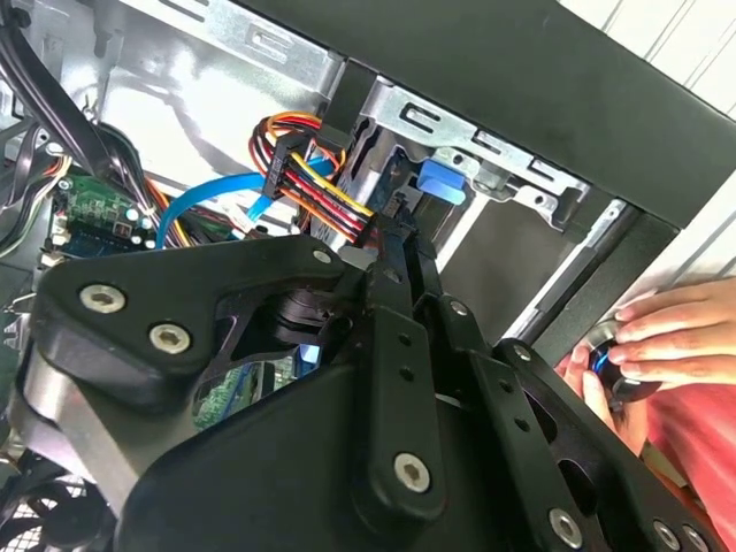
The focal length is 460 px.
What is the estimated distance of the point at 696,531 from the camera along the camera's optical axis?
0.08 meters

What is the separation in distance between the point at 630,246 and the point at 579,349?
29.1cm

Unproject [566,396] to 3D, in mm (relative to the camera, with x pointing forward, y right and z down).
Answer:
(105, 47, 28)

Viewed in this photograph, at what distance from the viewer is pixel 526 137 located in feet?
0.45

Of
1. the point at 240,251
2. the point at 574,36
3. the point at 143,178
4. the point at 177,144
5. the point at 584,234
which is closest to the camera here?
the point at 240,251

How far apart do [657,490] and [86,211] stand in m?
0.33

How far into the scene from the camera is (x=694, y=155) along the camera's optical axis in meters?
0.15

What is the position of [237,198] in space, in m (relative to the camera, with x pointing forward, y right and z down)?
(0.261, -0.073, -0.043)

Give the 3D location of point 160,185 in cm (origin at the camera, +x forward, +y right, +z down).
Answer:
(30.2, -13.7, -5.9)

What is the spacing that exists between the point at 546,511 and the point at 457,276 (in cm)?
22.5

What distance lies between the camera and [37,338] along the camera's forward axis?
0.07 metres

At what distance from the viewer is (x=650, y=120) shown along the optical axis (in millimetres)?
138

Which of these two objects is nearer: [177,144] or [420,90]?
[420,90]

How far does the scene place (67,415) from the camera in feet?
0.22

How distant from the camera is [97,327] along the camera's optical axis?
0.213 ft

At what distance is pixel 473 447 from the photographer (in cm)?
8.2

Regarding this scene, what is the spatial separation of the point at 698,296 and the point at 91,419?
46.4 cm

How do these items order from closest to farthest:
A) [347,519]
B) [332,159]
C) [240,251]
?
[347,519] → [240,251] → [332,159]

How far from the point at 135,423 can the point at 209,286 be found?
2.7 centimetres

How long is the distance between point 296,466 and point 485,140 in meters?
0.11

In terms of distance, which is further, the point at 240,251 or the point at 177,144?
the point at 177,144

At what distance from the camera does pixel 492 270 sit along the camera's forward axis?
0.810 ft

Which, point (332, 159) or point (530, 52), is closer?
point (530, 52)
